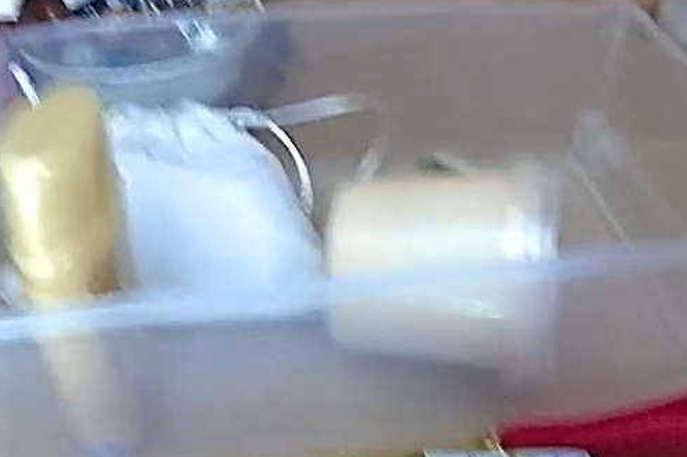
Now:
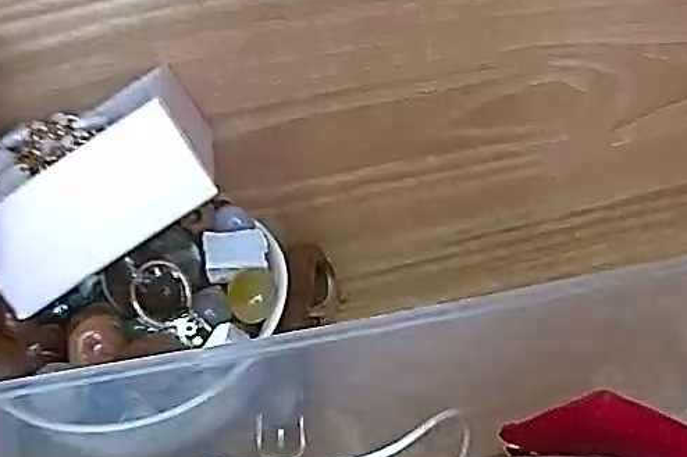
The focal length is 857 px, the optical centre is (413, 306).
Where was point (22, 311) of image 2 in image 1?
[69, 5]
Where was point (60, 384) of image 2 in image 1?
[93, 31]
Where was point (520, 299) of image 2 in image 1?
[430, 10]
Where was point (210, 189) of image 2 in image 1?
out of view
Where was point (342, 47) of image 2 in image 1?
out of view
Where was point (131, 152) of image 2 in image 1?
out of view
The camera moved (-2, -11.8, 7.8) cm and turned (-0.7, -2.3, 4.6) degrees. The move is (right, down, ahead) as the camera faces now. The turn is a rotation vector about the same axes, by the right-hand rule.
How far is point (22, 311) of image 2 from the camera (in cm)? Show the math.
Match in image 1: (69, 5)
Lens distortion: too large to triangulate
Depth by eye ~ 23.6 cm
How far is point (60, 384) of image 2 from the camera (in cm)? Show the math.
Match in image 1: (93, 31)
Lens distortion: too large to triangulate
Depth by eye ~ 21.8 cm
